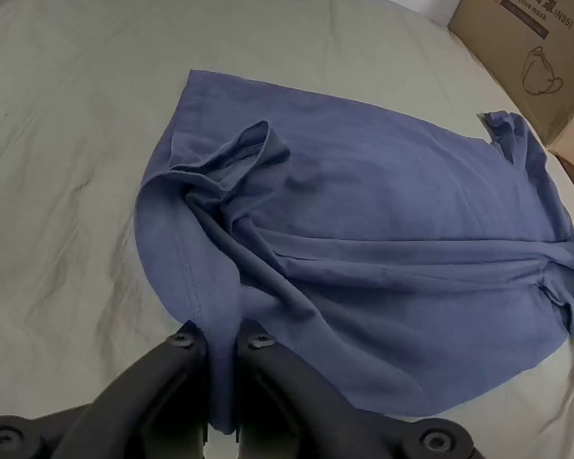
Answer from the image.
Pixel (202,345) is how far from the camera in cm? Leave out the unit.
8.8
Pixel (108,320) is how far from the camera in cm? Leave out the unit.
14.7
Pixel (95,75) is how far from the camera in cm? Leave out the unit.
23.5
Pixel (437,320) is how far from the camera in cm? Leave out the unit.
20.1
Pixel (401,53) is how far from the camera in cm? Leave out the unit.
46.2
